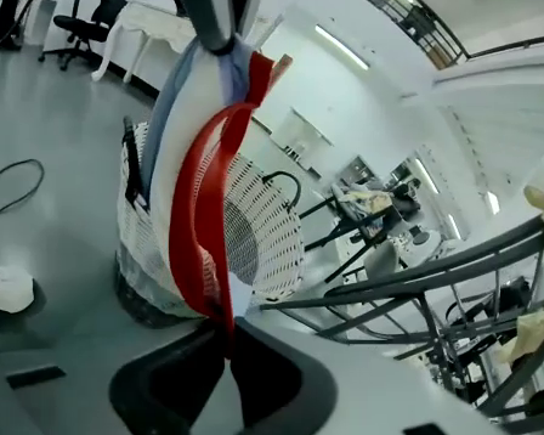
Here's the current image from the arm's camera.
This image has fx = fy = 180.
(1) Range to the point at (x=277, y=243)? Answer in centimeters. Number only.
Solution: 42.7
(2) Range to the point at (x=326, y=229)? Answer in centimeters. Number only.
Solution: 209.9
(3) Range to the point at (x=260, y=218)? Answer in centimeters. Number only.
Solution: 51.3
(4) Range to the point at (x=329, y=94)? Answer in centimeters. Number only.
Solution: 349.3
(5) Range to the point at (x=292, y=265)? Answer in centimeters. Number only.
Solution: 33.7
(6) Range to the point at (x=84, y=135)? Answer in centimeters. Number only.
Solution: 59.3
